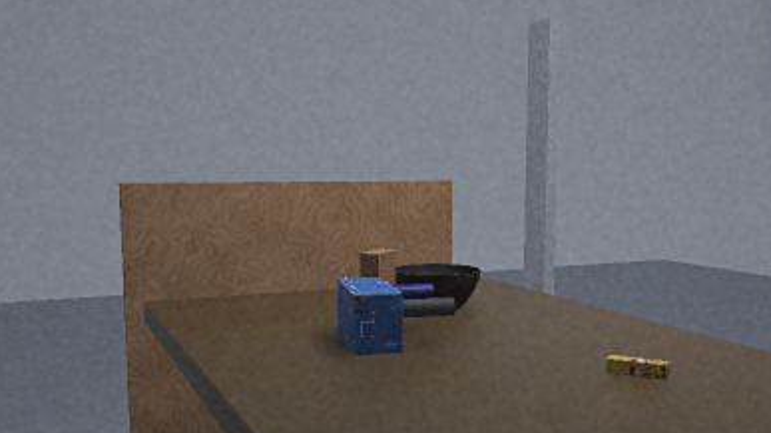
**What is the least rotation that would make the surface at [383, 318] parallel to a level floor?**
around 90 deg

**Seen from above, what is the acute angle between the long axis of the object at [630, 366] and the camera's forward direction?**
around 59 deg

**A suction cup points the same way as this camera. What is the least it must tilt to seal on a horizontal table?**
around 86 deg

